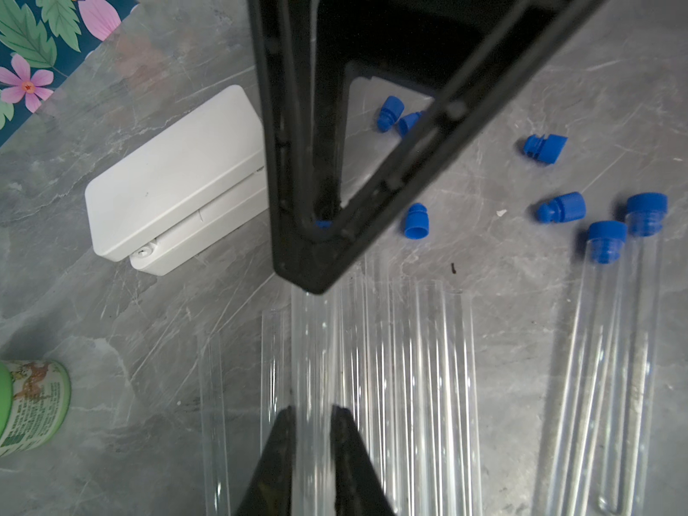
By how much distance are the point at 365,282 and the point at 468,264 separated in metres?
0.067

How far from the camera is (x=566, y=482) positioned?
15.6 centimetres

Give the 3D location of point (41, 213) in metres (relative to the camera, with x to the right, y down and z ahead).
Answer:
(-0.322, -0.044, 0.281)

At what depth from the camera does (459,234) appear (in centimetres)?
20.0

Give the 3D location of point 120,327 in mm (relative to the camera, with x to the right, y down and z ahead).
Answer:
(-187, 54, 226)

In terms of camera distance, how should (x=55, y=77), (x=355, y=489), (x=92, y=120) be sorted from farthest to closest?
1. (x=55, y=77)
2. (x=92, y=120)
3. (x=355, y=489)

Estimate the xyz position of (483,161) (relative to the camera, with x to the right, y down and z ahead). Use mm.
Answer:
(97, -63, 211)

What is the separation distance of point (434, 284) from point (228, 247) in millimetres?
159

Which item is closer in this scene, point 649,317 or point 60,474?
point 649,317

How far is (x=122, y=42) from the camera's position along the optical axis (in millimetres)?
337

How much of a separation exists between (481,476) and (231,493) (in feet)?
0.492

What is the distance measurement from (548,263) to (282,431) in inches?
7.12

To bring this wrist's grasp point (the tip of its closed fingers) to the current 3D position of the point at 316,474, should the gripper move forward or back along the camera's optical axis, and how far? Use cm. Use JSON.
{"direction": "back", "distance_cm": 2.7}

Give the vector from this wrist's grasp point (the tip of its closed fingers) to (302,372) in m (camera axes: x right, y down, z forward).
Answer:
(-0.020, 0.021, 0.096)

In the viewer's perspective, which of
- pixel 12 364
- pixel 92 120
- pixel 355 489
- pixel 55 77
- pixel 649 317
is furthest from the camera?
pixel 55 77

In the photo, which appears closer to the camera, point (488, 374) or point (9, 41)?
point (488, 374)

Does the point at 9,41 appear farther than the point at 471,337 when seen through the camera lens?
Yes

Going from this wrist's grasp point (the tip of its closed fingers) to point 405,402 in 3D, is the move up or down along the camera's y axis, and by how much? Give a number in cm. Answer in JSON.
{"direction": "down", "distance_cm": 3.1}

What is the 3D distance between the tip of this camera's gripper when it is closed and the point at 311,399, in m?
0.098

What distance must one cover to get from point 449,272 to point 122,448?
26.1 cm

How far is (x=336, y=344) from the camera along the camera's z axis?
0.632 ft

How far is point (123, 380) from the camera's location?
0.698ft

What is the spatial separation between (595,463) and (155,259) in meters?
0.294

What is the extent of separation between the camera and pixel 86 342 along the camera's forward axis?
0.748 ft

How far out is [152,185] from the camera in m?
0.190

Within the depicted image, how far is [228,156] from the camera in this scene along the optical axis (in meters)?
0.185

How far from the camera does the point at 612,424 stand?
160 millimetres
